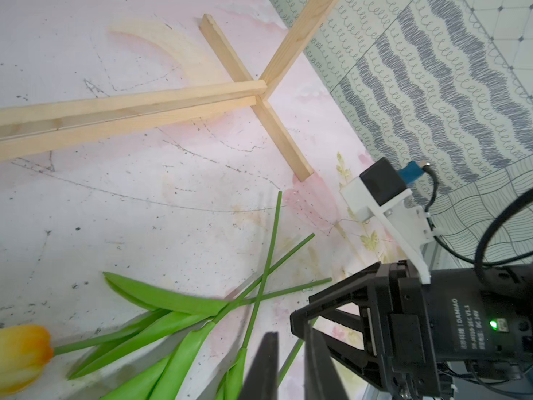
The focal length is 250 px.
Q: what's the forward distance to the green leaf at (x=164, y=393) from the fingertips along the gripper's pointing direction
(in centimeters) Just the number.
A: 3.9
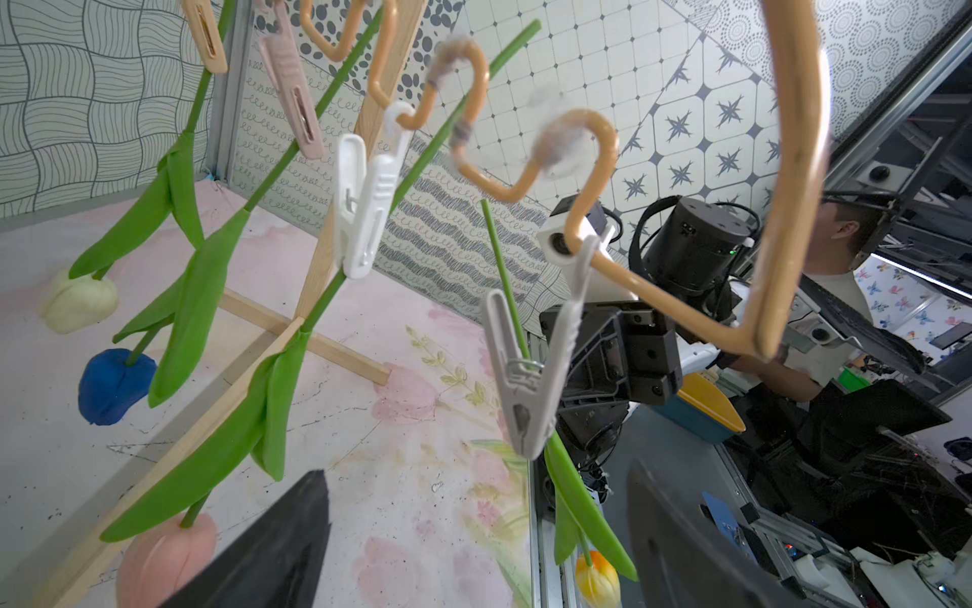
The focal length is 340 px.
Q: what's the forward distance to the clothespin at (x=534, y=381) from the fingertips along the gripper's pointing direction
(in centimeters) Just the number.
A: 2.5
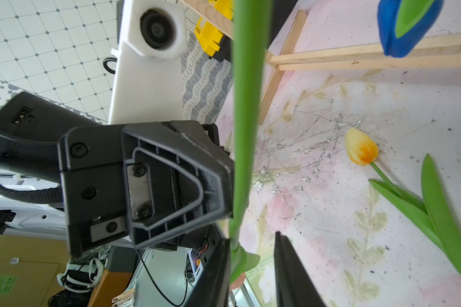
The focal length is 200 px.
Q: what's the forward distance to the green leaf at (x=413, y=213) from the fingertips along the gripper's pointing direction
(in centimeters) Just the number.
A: 8.3
